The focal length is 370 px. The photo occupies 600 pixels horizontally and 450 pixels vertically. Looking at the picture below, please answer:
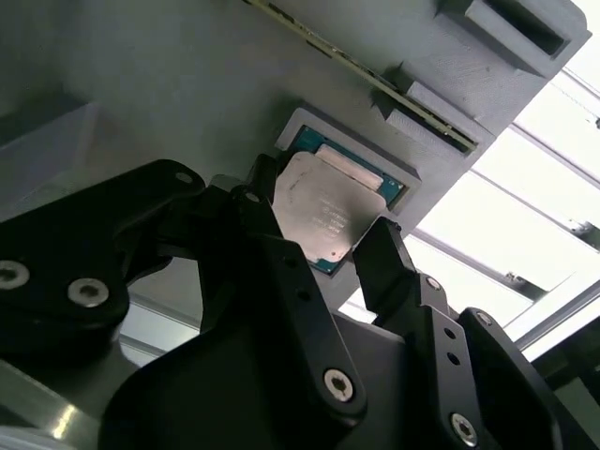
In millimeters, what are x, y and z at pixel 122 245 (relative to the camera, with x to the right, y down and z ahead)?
(-39, 5, 82)

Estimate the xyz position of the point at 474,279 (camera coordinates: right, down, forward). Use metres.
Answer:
(0.092, 0.030, 0.193)

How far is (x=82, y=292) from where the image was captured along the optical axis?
62 millimetres

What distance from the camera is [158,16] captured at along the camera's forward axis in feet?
0.420

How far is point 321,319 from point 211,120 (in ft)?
0.330

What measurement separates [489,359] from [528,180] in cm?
9.6

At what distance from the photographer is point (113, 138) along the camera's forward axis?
152mm

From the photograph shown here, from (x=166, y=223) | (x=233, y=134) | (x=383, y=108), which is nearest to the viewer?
(x=166, y=223)

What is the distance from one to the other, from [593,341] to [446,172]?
4.819 ft

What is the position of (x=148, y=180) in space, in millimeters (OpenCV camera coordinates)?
(-40, -11, 99)

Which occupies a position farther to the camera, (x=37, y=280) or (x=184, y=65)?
(x=184, y=65)

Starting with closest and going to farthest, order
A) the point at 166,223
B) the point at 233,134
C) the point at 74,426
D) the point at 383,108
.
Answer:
the point at 74,426 → the point at 166,223 → the point at 383,108 → the point at 233,134

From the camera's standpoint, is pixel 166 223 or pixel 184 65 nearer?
pixel 166 223

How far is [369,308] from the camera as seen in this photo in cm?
13.3

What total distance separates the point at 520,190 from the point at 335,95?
96 mm

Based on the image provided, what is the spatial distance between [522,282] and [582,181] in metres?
0.060

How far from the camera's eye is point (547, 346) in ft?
0.701

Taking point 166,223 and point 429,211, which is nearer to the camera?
point 166,223

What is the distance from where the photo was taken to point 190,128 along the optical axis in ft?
0.490

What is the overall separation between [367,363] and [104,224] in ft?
0.210

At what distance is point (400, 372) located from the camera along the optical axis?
8.3 centimetres

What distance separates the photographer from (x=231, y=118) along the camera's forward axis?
0.146 meters

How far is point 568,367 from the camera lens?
4.545 ft
